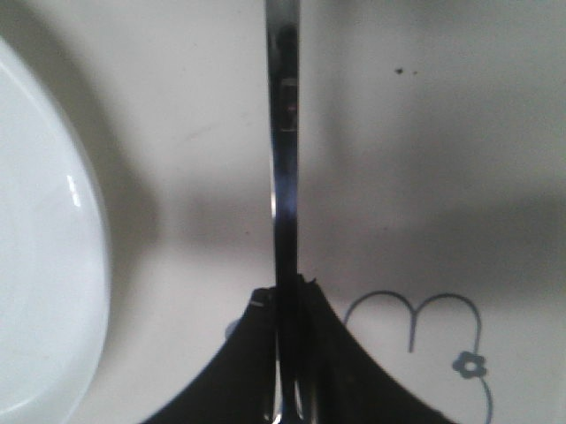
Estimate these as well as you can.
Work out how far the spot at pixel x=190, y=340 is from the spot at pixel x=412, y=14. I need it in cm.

I get 13 centimetres.

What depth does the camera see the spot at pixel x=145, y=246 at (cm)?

15 centimetres or so.

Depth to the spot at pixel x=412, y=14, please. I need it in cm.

Estimated at 13 centimetres.

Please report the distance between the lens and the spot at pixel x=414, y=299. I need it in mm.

153 millimetres, roughly.

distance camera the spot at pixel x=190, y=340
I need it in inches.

About 6 inches from the camera.

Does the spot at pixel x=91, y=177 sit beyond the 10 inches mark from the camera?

no

